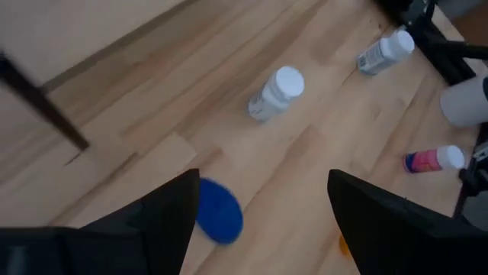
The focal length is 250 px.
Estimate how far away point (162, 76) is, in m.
0.321
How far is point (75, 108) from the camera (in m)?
0.275
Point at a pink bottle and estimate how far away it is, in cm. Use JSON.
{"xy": [444, 157], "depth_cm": 38.9}
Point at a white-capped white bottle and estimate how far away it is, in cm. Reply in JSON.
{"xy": [270, 101], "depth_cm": 30.2}
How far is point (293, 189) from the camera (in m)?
0.355
